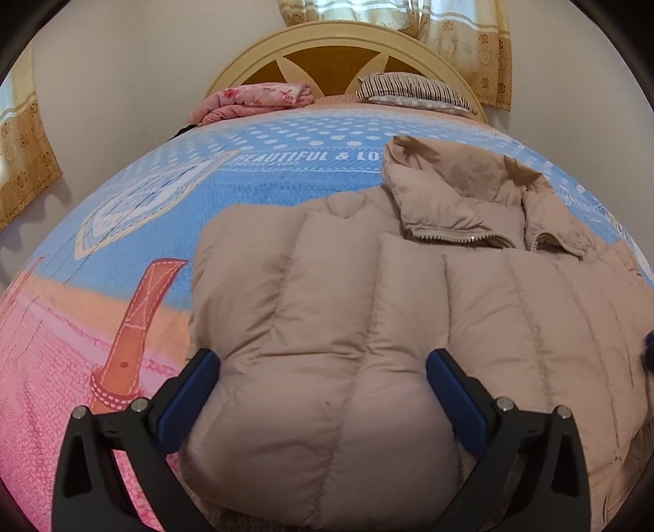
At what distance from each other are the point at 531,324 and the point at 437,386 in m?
0.07

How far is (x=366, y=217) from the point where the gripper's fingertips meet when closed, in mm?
108

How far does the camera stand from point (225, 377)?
94 millimetres

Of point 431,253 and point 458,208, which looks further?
point 458,208

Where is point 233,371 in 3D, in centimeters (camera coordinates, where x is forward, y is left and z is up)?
(9.4, 3.5, -3.8)

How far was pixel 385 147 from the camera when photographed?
24.3cm

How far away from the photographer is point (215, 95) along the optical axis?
0.84 metres

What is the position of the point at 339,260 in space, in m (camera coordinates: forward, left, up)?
(0.119, -0.010, 0.008)

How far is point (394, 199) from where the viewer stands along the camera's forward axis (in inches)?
7.86

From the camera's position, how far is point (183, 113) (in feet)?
4.48

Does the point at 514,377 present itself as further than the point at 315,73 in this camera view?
No

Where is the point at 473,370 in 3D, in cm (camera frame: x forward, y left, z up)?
(9.1, -6.9, -4.1)

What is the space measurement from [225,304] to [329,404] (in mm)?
60

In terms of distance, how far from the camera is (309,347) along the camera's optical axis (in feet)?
0.31

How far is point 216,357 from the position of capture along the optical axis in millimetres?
97

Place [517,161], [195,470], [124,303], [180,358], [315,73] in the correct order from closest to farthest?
[195,470] → [180,358] → [124,303] → [517,161] → [315,73]

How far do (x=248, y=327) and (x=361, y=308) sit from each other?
1.94 inches

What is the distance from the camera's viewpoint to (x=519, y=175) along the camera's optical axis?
0.23m

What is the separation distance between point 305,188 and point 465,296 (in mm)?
227

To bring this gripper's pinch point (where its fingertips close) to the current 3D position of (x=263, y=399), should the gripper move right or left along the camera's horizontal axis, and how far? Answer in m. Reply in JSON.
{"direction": "left", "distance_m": 0.020}

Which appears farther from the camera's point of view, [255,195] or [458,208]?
[255,195]

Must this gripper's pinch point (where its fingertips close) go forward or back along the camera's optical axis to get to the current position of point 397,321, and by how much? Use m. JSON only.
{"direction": "back", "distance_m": 0.024}

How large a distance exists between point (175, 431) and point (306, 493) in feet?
0.17

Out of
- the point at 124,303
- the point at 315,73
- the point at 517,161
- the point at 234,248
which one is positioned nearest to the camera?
the point at 234,248

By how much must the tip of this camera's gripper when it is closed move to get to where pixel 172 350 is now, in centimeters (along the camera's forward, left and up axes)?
(1.3, 9.9, -1.3)

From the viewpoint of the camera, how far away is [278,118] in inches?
28.71

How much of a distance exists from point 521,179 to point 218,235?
365mm
